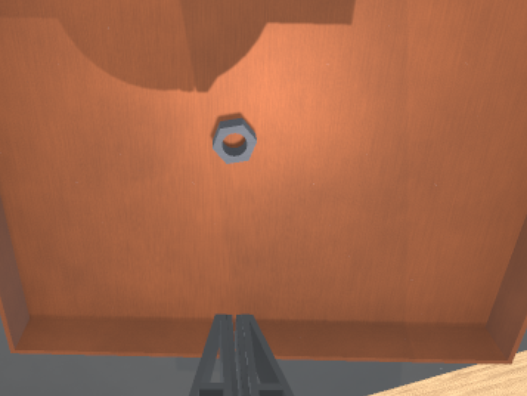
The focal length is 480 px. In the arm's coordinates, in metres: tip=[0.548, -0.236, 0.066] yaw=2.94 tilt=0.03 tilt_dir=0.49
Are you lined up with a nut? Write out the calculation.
Nut: pixel (239, 151)
Spot straight below the gripper: (226, 156)
Offset right in the image ≈ 0.007 m
Offset up in the image ≈ 0.001 m
Image right, in the arm's axes = (cos(yaw), sin(yaw)) = (cos(2.94), sin(2.94)) = (-0.980, 0.200)
Image up, in the arm's axes = (-sin(yaw), cos(yaw)) = (-0.200, -0.980)
Move = offset right × image right + offset up × image up = 0.007 × (-0.980, 0.200) + 0.001 × (-0.200, -0.980) = (-0.007, 0.000) m
New position = tip + move = (0.548, -0.236) + (-0.007, 0.000) = (0.541, -0.236) m
Length of the move = √((-0.007)² + 0.000²) = 0.007 m
Lined up (within 0.02 m)? 0.007 < 0.02, so yes
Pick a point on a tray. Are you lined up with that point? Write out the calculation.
Tray: pixel (335, 80)
Spot straight below the gripper: (226, 156)
Offset right in the image ≈ 0.051 m
Offset up in the image ≈ 0.037 m
Image right, in the arm's axes = (cos(yaw), sin(yaw)) = (cos(2.94), sin(2.94)) = (-0.980, 0.200)
Image up, in the arm's axes = (-sin(yaw), cos(yaw)) = (-0.200, -0.980)
Move = offset right × image right + offset up × image up = 0.051 × (-0.980, 0.200) + 0.037 × (-0.200, -0.980) = (-0.057, -0.026) m
New position = tip + move = (0.548, -0.236) + (-0.057, -0.026) = (0.491, -0.262) m
Length of the move = √((-0.057)² + (-0.026)²) = 0.063 m
Lined up (within 0.02 m)? 0.063 ≥ 0.02, so no
